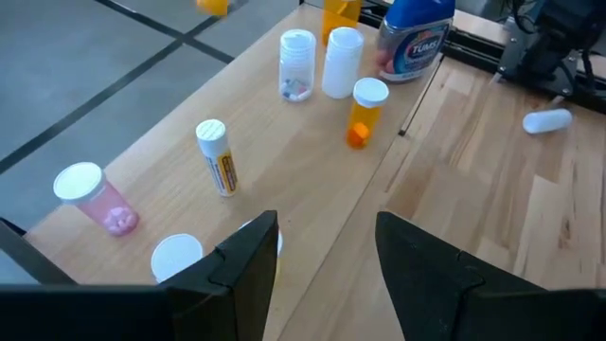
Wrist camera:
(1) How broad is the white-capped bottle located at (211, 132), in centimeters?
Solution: Just about 1.6 centimeters.
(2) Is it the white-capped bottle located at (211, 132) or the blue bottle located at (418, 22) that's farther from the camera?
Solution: The blue bottle sits farther back.
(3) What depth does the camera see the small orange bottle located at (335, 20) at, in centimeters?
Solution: Estimated at 33.8 centimeters.
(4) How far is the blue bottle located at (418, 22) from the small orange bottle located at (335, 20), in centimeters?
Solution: approx 9.8 centimeters
